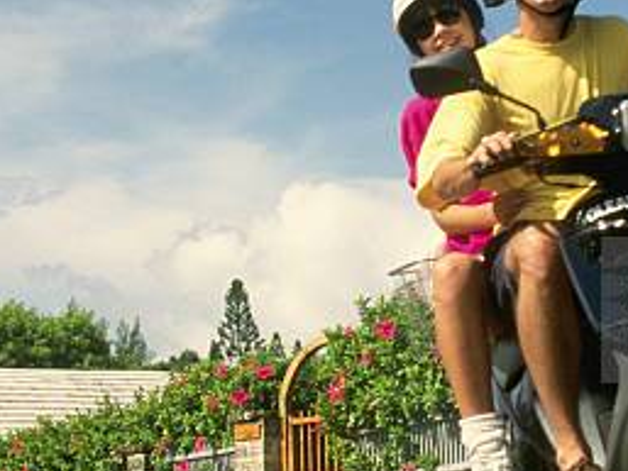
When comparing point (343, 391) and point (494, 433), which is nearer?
point (494, 433)

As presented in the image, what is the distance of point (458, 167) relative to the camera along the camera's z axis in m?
4.35

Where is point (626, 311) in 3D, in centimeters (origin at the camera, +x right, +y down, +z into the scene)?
(77, 19, 408)

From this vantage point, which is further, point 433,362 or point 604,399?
point 433,362

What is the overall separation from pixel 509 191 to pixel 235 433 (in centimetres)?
1290

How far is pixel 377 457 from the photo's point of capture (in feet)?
48.3

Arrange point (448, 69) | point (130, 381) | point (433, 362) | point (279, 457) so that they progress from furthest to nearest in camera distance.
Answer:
point (130, 381) → point (279, 457) → point (433, 362) → point (448, 69)

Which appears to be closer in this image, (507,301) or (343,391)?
(507,301)

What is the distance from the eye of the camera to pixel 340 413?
15.3m

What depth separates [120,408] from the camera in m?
21.1

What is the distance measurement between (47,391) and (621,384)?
144ft

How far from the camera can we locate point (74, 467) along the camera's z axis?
22.1 meters

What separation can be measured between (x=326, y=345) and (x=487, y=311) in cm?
1115

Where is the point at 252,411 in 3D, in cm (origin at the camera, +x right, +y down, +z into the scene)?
(-61, 179, 1718)

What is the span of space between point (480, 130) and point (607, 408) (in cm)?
85

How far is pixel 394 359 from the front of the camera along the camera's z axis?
14.3m

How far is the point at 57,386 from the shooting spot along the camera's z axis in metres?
47.8

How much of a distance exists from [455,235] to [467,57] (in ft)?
3.27

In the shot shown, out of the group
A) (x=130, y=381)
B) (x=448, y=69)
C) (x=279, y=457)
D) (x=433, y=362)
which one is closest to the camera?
(x=448, y=69)

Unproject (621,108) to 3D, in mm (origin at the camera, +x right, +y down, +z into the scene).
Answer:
(769, -317, 4104)

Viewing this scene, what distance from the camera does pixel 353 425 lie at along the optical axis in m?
15.1

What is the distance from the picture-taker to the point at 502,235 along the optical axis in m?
4.49

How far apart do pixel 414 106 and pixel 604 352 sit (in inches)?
69.3
